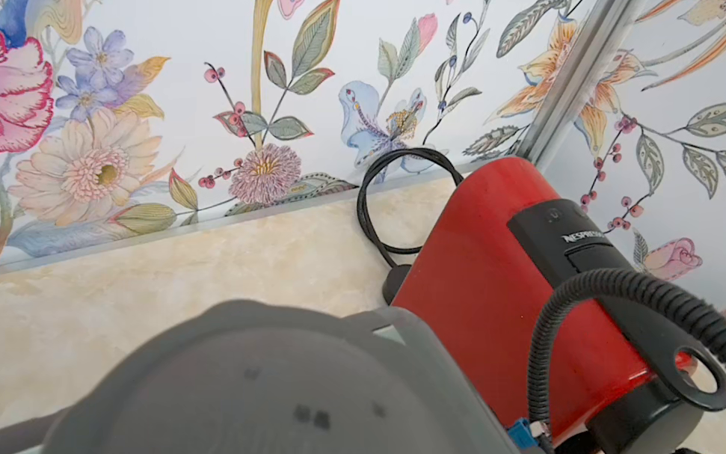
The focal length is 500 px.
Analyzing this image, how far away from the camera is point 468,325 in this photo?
383 millimetres

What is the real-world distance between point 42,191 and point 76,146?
0.054m

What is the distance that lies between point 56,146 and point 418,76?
1.317 ft

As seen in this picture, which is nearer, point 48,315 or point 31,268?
point 48,315

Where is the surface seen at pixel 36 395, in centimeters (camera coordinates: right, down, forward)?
(-26.1, 12.5, 36.4)

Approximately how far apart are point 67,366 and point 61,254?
0.135 metres

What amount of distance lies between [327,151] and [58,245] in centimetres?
31.4

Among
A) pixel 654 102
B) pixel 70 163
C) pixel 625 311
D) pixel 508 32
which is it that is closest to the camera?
pixel 625 311

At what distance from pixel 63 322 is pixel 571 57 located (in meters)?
0.723

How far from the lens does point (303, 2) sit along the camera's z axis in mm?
482

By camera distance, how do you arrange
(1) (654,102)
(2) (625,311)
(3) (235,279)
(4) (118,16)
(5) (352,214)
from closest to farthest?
(2) (625,311)
(4) (118,16)
(3) (235,279)
(5) (352,214)
(1) (654,102)

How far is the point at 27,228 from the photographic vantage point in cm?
45.4

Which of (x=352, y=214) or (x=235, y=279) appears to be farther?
(x=352, y=214)

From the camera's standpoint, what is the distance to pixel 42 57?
379mm

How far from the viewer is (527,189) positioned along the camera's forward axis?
14.91 inches

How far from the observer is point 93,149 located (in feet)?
1.457

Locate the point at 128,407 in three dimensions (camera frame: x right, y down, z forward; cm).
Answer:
(-3.4, 2.4, 6.7)

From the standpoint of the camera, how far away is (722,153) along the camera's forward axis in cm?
67.1

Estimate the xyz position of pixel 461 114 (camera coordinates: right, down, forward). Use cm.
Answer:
(13.0, -13.9, 72.5)

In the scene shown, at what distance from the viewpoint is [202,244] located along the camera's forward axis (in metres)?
0.524

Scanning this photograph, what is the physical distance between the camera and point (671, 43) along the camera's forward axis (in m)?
0.700

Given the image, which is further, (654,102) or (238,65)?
(654,102)

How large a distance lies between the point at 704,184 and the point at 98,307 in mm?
725
